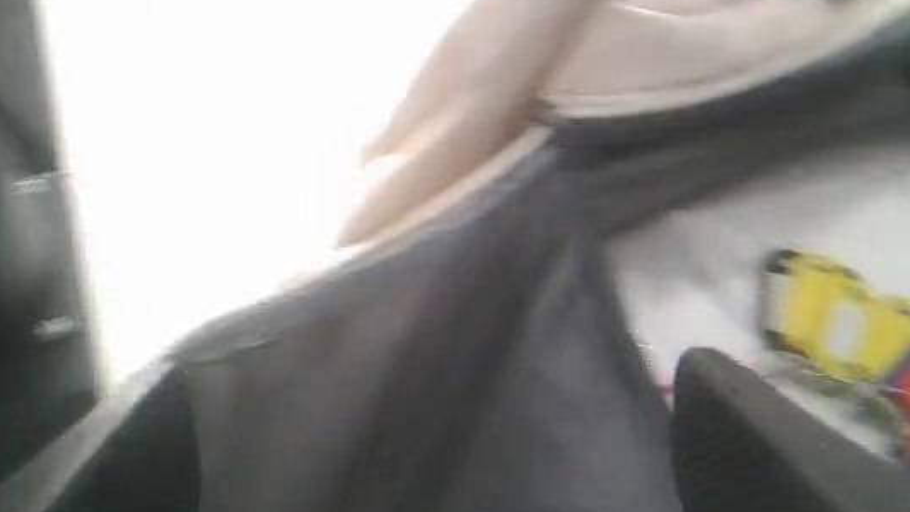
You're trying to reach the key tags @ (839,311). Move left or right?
Right.
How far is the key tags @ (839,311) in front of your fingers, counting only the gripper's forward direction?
212 millimetres.
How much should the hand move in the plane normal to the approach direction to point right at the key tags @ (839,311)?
175 millimetres to the right, then 93 millimetres down.
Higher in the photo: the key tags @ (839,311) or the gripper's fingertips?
The key tags @ (839,311).
